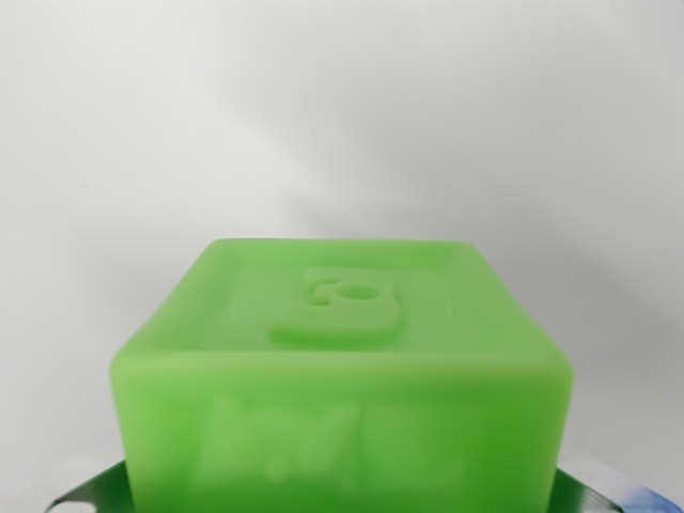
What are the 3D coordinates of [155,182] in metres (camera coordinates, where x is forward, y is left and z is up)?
(0.169, 0.061, 0.024)

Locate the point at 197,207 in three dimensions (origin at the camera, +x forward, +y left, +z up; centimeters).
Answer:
(17.2, 4.9, 1.6)

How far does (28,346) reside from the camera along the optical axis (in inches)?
7.31

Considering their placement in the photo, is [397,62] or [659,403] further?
[659,403]

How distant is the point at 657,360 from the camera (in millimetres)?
188

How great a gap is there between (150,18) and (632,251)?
0.538 feet

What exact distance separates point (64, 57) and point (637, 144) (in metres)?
0.173

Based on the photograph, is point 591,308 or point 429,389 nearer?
point 429,389

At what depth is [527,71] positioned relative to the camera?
0.526 ft

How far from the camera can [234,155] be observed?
0.167 metres

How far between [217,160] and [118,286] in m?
0.055

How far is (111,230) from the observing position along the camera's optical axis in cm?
17.4

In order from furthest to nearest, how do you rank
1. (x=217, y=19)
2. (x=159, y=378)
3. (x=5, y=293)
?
(x=5, y=293)
(x=217, y=19)
(x=159, y=378)

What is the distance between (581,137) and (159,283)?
142mm

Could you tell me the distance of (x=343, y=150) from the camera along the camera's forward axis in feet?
0.547

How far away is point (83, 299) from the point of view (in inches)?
7.12

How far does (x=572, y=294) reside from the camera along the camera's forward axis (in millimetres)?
181

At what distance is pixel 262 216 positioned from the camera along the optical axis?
173 millimetres

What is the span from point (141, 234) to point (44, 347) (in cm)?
5.5

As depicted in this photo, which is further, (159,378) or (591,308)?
(591,308)

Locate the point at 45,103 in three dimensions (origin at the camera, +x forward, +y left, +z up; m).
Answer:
(0.163, 0.091, 0.046)

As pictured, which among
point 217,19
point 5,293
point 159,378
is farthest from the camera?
point 5,293

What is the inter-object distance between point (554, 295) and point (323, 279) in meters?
0.113
